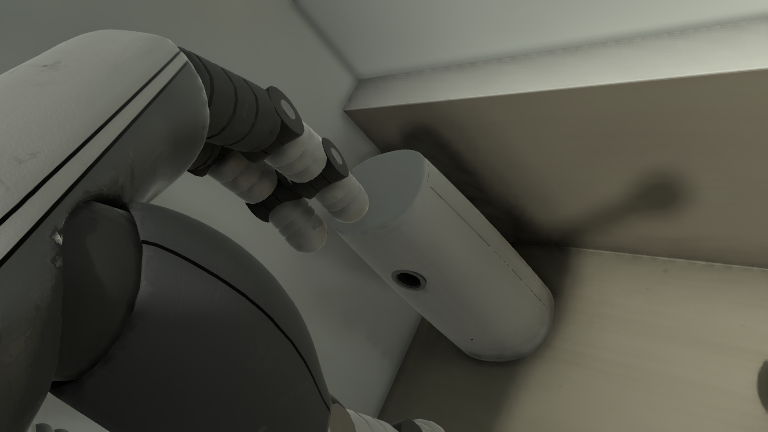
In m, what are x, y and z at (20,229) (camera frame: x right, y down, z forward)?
(-0.053, 0.002, 0.084)

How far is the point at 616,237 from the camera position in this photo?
41.8cm

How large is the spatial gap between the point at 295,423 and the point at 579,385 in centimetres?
32.7

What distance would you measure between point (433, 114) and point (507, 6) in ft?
0.293

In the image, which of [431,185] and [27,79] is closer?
[27,79]

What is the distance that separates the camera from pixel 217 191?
0.365 m

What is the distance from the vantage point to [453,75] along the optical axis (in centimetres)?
37.3

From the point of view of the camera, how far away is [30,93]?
0.104 m

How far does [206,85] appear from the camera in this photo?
17.3 cm

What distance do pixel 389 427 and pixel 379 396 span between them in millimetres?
329

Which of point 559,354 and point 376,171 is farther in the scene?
point 559,354

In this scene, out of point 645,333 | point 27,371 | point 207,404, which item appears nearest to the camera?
point 27,371

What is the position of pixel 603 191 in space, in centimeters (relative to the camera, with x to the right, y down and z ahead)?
(14.3, -1.6, 37.4)

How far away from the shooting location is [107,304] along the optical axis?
0.305 ft

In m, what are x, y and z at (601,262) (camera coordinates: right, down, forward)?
(0.166, 0.036, 0.441)

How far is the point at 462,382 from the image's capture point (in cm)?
45.2

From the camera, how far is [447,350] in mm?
477

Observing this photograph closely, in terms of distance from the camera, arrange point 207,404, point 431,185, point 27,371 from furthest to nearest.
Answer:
point 431,185 → point 207,404 → point 27,371

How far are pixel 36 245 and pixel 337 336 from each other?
37.1cm

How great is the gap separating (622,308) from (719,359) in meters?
0.070

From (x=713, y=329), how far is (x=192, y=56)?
1.156 feet

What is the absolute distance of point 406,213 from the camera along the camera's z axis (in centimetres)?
32.5

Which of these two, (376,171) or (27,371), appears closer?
(27,371)
